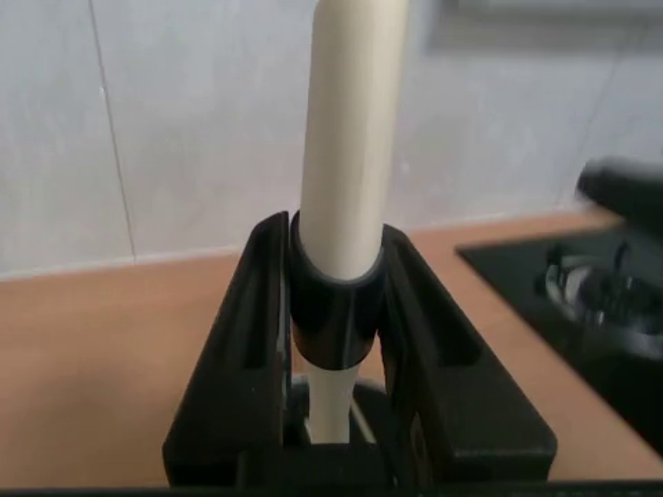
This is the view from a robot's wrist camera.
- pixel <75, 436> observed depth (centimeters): 38.6
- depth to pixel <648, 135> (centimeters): 91.5
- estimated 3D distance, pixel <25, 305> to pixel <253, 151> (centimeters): 34.4
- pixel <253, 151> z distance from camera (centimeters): 61.2
